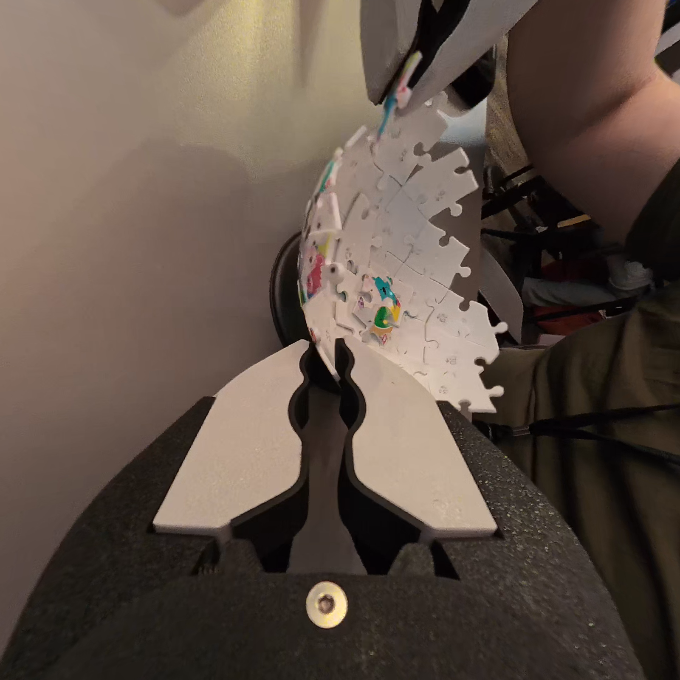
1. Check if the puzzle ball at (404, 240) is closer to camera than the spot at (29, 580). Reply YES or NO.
NO.
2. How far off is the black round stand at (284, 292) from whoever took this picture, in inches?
About 6.2 in from the camera.
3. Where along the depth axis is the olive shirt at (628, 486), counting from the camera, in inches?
It's about 10.7 in away.
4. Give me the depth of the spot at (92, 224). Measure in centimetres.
The camera is 11.6 cm from the spot at (92, 224).
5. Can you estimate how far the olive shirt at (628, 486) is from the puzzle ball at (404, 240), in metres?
That's roughly 0.273 m.
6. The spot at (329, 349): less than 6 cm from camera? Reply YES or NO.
NO.
